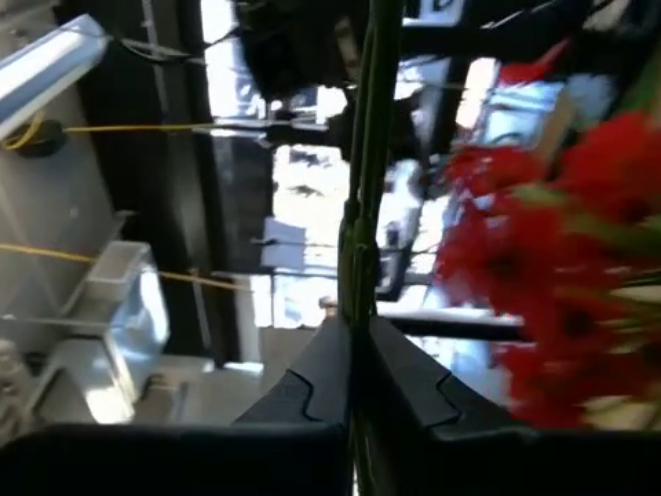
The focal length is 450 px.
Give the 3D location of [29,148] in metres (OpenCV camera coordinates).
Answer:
(-1.772, -0.587, 2.556)

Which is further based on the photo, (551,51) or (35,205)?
(35,205)

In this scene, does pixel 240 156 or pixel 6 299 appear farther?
pixel 240 156

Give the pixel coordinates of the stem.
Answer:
(364,207)

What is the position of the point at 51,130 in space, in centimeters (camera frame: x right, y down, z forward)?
(-173.1, -73.0, 270.2)

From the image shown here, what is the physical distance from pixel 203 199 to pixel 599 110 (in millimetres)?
3284

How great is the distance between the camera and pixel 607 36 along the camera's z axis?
1.761ft

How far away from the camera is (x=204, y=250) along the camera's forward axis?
379.6 cm

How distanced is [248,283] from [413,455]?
12.956ft

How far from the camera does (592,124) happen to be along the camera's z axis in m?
0.62

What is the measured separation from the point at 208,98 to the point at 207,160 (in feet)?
1.53

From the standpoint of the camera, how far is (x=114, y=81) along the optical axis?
308.5 centimetres

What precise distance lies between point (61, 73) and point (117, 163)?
167.1 centimetres

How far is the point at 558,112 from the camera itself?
0.72 metres

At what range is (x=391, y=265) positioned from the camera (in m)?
2.62

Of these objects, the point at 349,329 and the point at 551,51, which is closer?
the point at 349,329

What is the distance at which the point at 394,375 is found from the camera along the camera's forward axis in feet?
0.24

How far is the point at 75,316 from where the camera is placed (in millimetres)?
3135
